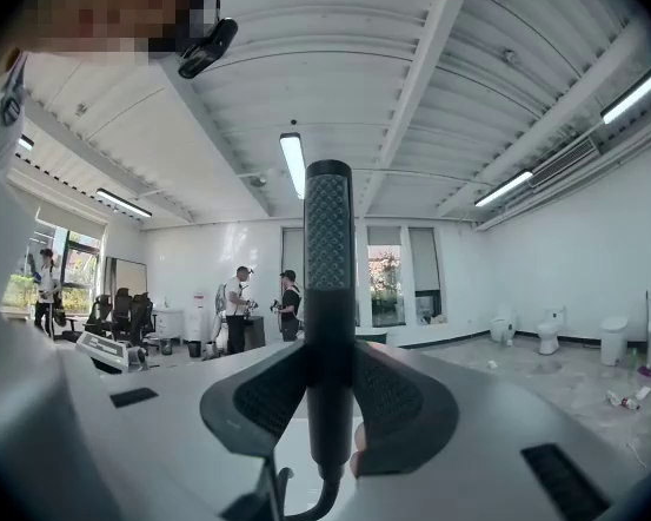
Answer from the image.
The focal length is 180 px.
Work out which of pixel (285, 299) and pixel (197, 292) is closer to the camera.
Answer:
pixel (285, 299)
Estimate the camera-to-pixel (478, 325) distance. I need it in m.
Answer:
3.09
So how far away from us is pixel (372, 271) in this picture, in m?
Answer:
3.52
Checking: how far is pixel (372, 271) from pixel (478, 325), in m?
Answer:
2.80
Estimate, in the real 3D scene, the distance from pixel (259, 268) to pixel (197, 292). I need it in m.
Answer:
1.52
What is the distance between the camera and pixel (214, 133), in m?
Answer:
1.42
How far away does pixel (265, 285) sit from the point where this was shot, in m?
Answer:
3.37
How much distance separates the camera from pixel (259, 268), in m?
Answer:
3.43
